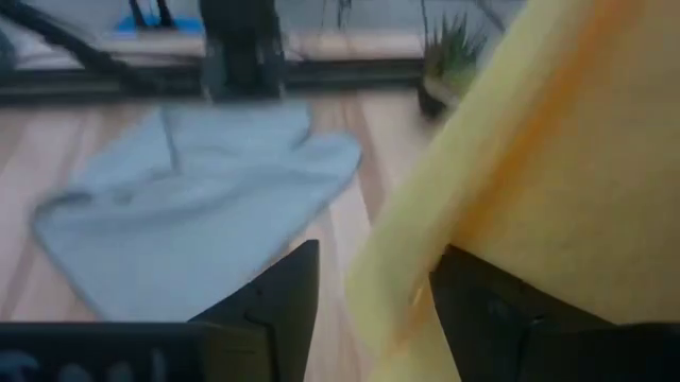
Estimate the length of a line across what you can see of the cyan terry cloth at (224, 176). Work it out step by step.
Actual span ~ 35.0 cm
Edge pixels: (79, 292), (307, 110)
Span in the image = sqrt((307 - 79)**2 + (292 - 110)**2) = 292 px
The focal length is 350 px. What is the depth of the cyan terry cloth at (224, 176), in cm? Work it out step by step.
Distance = focal length * actual span / span in the image = 350 * 35.0 / 292 = 42.0 cm
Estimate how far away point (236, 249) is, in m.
0.371
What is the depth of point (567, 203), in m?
0.089
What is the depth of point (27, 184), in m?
0.401
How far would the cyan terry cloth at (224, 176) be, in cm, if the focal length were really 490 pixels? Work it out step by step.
Distance = focal length * actual span / span in the image = 490 * 35.0 / 292 = 58.7 cm
